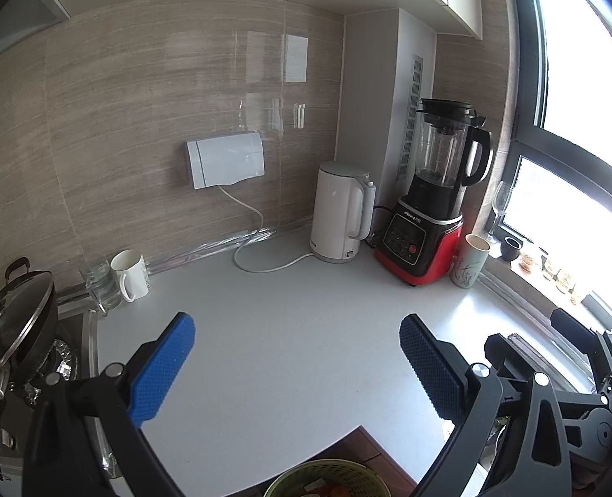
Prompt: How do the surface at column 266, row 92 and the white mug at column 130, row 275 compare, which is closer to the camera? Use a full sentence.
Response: Of the surface at column 266, row 92 and the white mug at column 130, row 275, the lower depth value goes to the white mug at column 130, row 275.

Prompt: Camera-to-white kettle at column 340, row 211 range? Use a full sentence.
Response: Relative to the camera, the white kettle at column 340, row 211 sits at a depth of 24.5 inches.

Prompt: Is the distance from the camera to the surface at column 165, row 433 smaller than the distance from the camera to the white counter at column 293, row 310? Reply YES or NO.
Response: YES

